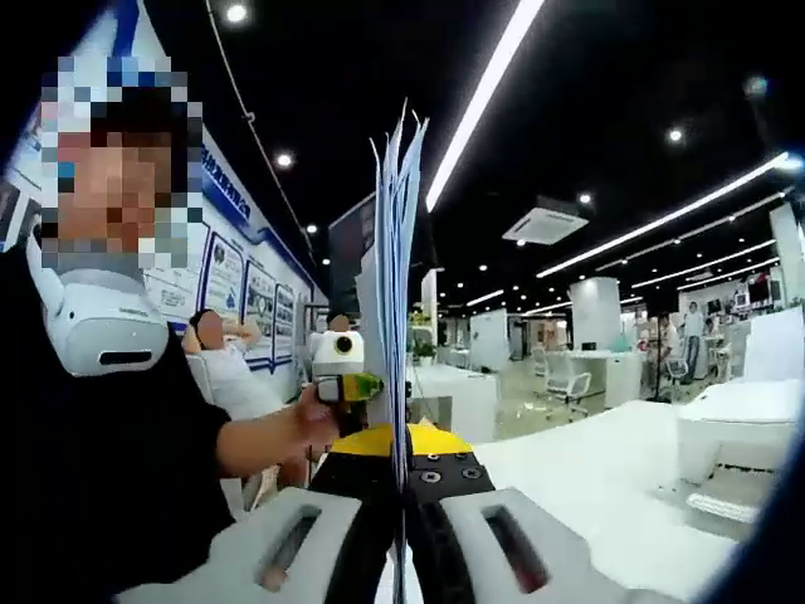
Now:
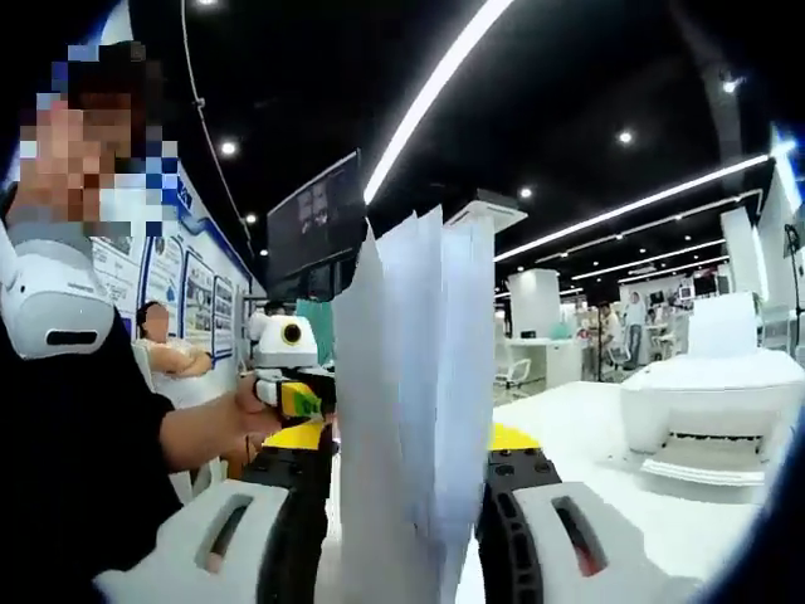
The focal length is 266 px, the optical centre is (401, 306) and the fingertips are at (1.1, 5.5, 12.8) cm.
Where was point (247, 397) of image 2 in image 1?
[308, 406]
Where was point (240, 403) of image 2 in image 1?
[301, 412]
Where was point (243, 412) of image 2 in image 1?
[303, 421]
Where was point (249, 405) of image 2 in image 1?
[310, 414]
